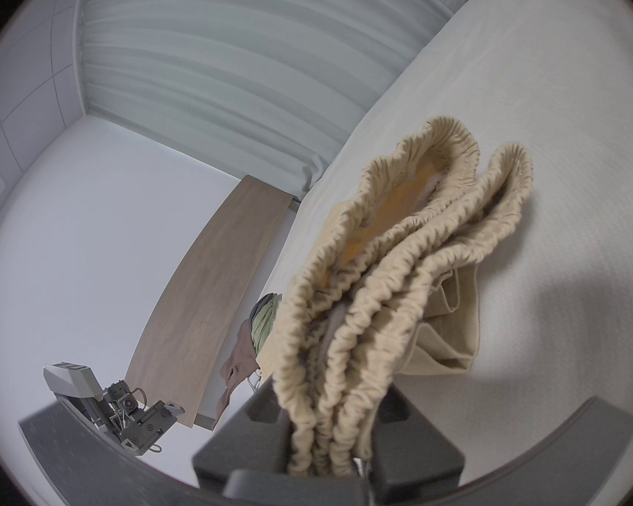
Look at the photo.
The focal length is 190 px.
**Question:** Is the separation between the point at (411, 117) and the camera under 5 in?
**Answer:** nope

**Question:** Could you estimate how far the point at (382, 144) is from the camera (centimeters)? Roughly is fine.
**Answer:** 35 cm

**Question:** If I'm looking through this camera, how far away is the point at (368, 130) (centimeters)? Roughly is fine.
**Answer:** 55 cm

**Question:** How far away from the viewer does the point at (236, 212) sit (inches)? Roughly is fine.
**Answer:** 46 in

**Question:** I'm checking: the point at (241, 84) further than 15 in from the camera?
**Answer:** yep

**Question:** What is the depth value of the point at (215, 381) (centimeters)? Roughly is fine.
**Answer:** 76 cm

